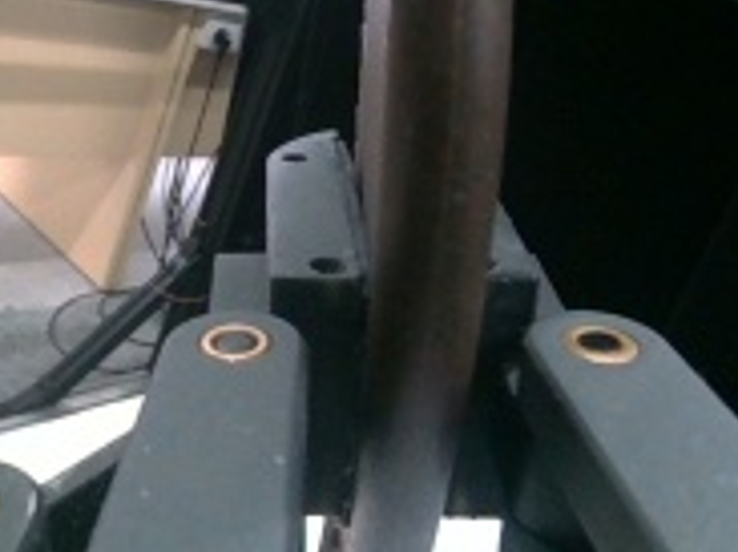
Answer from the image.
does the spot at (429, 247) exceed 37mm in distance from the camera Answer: Yep.
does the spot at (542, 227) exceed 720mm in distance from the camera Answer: Yep.
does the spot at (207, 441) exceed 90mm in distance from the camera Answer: Nope.
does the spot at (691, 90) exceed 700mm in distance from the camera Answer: Yep.
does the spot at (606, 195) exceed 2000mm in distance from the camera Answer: Nope.
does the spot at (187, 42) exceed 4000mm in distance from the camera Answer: Nope.
